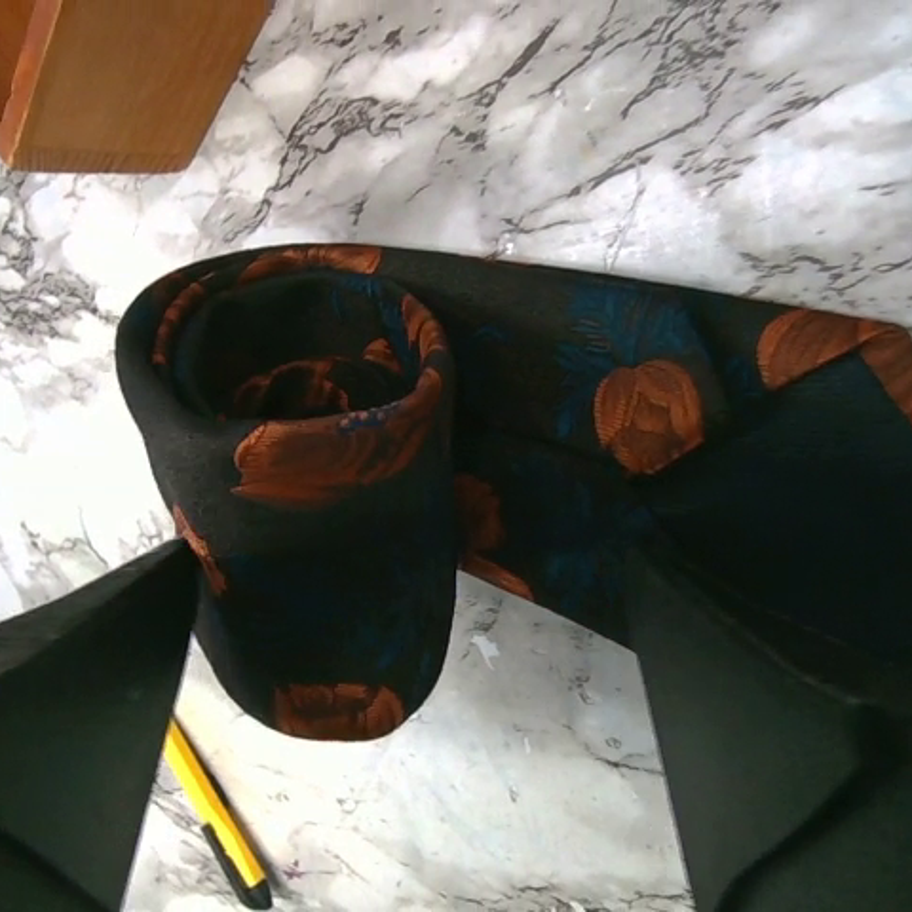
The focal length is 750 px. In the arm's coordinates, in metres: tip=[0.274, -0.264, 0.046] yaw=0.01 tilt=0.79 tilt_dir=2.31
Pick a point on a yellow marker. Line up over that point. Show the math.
Yellow marker: at (221, 831)
Spot straight below the gripper: (411, 559)
Error right in the image ≈ -0.115 m
Error up in the image ≈ -0.156 m
Image right, in the arm's axes = (cos(yaw), sin(yaw)) = (cos(0.01), sin(0.01)) = (1.000, 0.010)
Image up, in the arm's axes = (-sin(yaw), cos(yaw)) = (-0.010, 1.000)
Move = error right × image right + error up × image up = -0.115 × (1.000, 0.010) + (-0.156) × (-0.010, 1.000) = (-0.113, -0.157) m
New position = tip + move = (0.274, -0.264) + (-0.113, -0.157) = (0.161, -0.421) m
Distance to move = √((-0.113)² + (-0.157)²) = 0.193 m
Lined up before moving (within 0.02 m)? 0.193 ≥ 0.02, so no
